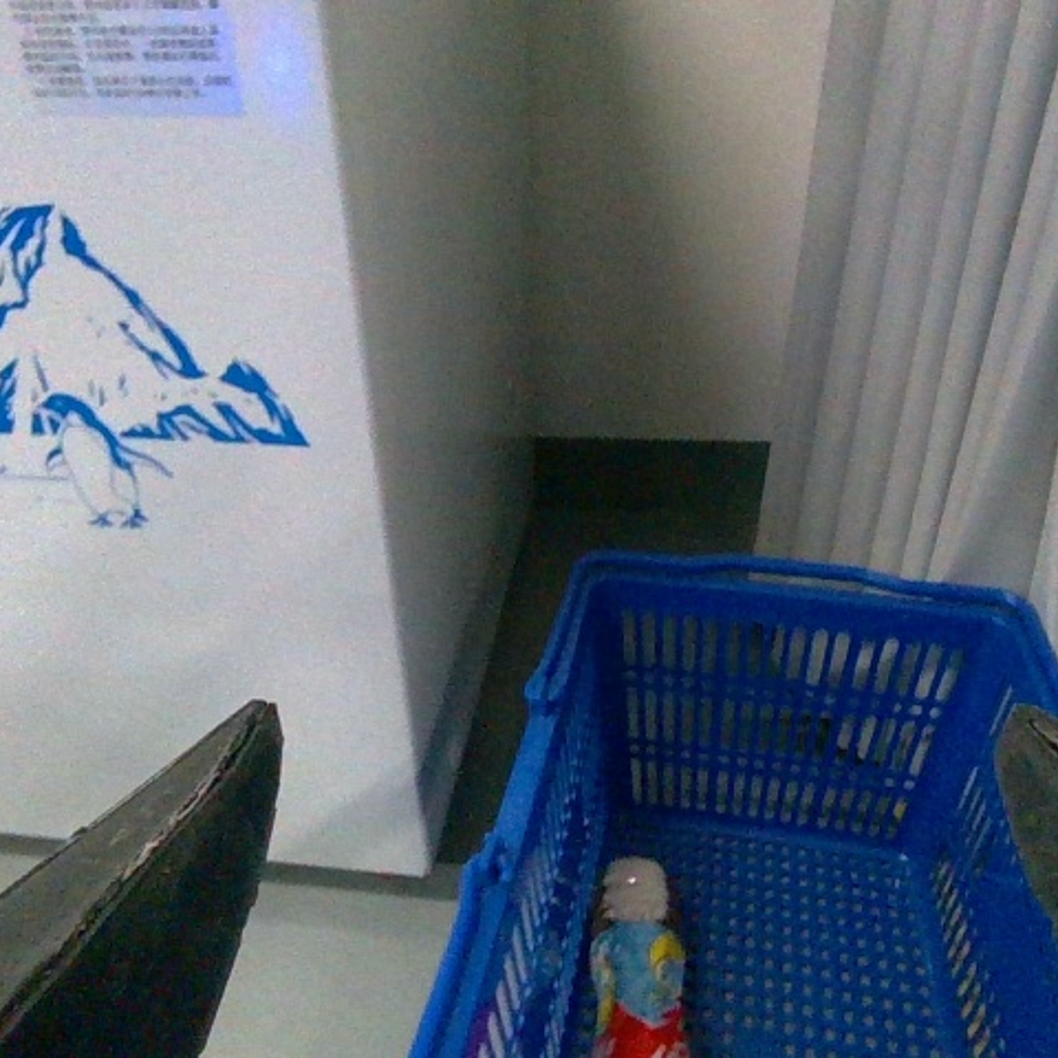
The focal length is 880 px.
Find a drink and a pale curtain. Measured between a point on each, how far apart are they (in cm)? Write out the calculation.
Drink: pixel (633, 968), depth ≈ 58.6 cm
Pale curtain: pixel (1045, 329), depth ≈ 49.1 cm
Offset in the image plane ≈ 46.5 cm
Depth offset = 58.6 − 49.1 = 9.5 cm
Straight-line distance = √(offset in the image plane² + depth offset²) = √(46.5² + 9.5²) = 47.5 cm
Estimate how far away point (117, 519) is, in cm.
47.0
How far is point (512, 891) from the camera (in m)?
0.420
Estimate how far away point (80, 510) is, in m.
0.469
